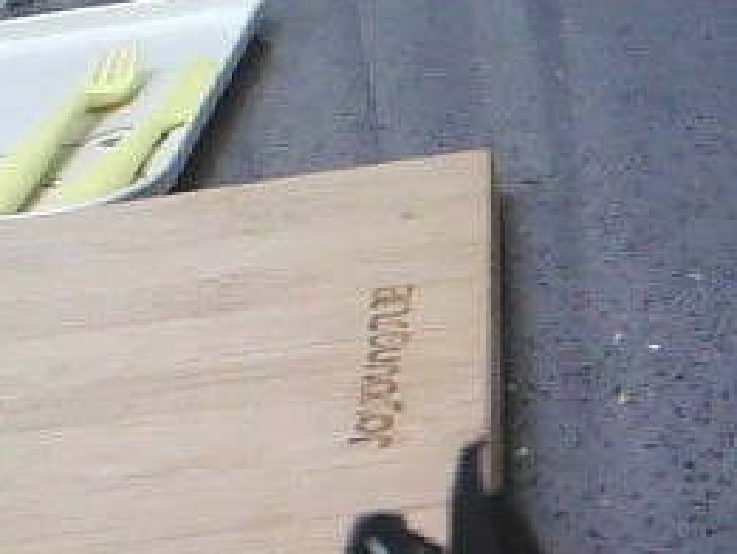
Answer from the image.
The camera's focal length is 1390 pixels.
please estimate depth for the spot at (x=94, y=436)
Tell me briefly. Approximately 0.301 m.
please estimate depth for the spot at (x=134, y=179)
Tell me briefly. 0.477 m from the camera.
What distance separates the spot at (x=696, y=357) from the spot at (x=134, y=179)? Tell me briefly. Approximately 0.229 m.
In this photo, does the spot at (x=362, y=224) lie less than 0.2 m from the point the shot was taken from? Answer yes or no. no
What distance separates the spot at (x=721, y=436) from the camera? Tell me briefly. 0.287 m or so.
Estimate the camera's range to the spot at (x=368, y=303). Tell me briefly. 0.332 m from the camera.
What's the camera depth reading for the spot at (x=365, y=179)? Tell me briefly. Maybe 0.403 m.
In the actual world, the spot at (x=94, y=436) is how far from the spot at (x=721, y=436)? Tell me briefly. They're about 0.132 m apart.
